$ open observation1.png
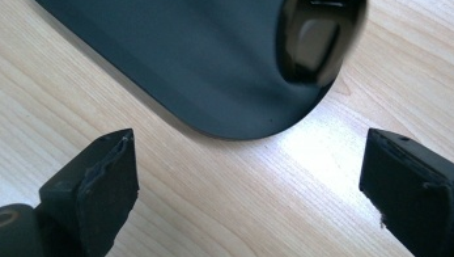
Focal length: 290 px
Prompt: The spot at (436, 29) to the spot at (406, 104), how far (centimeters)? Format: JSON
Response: {"answer_cm": 7.2}

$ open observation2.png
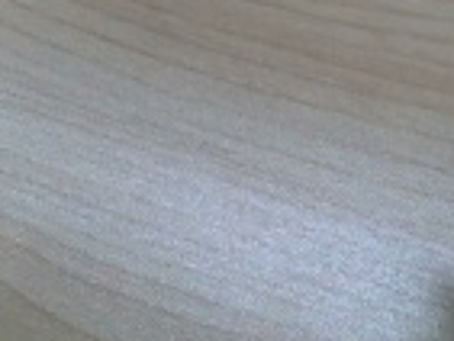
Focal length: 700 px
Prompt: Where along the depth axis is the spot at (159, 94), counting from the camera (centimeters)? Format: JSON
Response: {"answer_cm": 13.0}

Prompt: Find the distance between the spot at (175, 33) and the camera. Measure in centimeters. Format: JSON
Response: {"answer_cm": 13.5}

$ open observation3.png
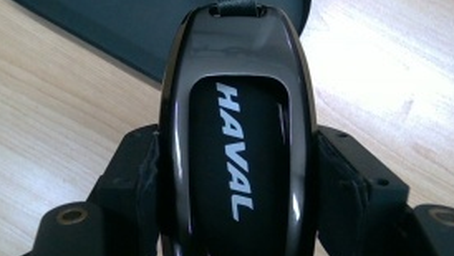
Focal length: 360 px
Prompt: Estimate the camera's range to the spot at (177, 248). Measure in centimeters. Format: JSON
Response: {"answer_cm": 8.8}

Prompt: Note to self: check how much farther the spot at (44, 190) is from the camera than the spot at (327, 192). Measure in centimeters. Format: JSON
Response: {"answer_cm": 24.0}

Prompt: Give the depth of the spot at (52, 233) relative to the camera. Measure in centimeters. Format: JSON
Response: {"answer_cm": 6.0}

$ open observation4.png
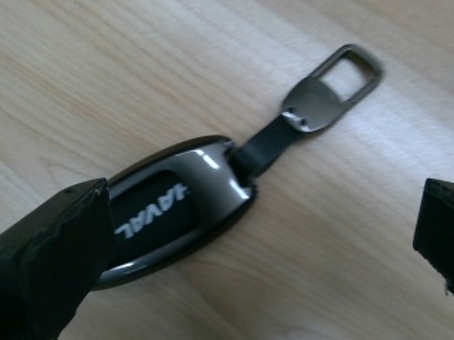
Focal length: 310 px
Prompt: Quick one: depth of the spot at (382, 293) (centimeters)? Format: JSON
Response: {"answer_cm": 12.7}

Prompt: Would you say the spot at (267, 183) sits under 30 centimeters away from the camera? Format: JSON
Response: {"answer": true}

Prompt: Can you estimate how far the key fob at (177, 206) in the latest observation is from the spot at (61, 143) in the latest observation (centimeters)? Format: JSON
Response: {"answer_cm": 6.5}

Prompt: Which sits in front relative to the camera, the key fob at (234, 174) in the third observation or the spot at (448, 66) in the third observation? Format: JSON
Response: {"answer": "key fob at (234, 174) in the third observation"}

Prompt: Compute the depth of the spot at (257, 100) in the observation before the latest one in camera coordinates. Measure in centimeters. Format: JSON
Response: {"answer_cm": 9.3}

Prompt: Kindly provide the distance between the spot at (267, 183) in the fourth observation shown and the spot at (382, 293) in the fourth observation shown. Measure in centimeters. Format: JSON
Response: {"answer_cm": 6.7}

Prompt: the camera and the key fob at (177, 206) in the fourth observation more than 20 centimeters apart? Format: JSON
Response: {"answer": false}

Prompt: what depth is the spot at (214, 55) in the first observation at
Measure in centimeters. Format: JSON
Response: {"answer_cm": 23.9}

